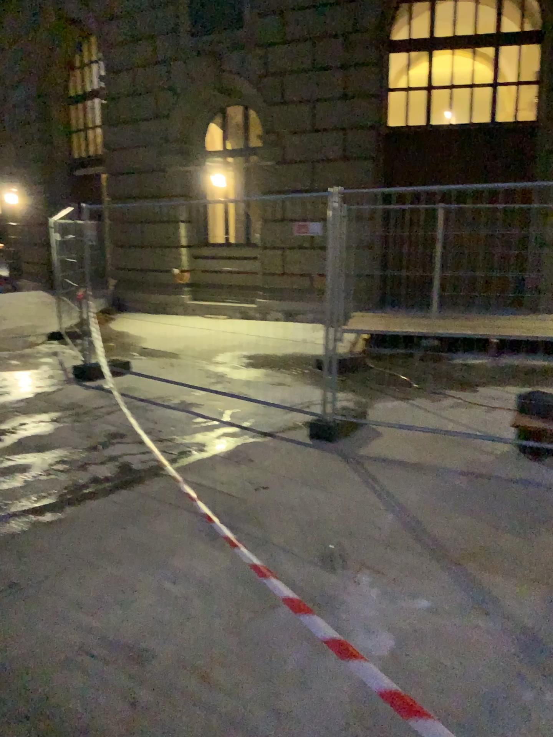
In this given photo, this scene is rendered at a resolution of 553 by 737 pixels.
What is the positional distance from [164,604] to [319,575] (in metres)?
0.73

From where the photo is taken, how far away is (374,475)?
4.17 meters

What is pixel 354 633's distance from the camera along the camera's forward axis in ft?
7.99

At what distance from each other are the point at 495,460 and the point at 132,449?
2668 mm

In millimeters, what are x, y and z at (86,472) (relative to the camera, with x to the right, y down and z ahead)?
(-1281, 758, 4156)

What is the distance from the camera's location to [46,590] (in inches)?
108

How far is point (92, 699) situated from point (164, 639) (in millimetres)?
372

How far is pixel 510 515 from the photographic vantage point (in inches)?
140

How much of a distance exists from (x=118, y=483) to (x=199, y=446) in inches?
36.0

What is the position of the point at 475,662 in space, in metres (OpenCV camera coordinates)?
(0.74, 1.12, 2.28)

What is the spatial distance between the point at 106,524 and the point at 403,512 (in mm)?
1695

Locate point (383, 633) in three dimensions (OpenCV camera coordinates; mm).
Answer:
(430, 1090, 2445)

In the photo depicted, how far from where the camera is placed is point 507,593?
2.76 meters

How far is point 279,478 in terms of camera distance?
4129 mm

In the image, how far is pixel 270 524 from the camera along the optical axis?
3434 mm

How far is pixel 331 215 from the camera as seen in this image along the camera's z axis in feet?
15.3

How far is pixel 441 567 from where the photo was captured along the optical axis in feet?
9.74

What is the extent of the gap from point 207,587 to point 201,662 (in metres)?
0.52
